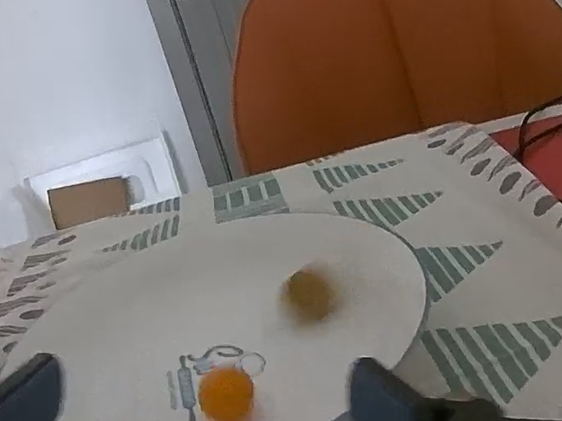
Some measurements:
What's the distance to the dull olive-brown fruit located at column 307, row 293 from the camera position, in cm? about 30.1 centimetres
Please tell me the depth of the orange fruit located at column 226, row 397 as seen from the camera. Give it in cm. about 25.0 centimetres
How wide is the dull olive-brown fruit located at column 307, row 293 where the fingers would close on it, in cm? about 2.8 centimetres
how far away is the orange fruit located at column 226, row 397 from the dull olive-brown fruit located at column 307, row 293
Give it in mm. about 77 millimetres
